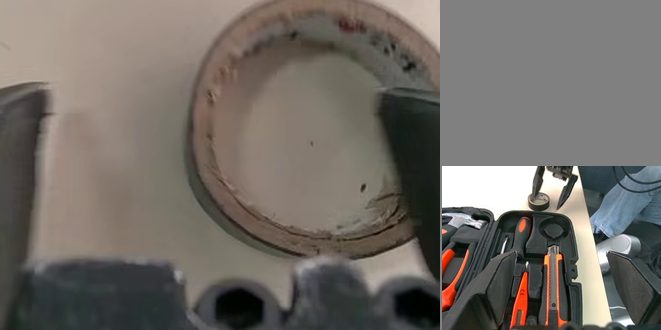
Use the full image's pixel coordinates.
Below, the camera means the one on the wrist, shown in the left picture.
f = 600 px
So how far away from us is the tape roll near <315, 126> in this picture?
0.118 m

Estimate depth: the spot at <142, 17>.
0.120 m

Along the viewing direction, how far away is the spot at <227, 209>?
0.107 m

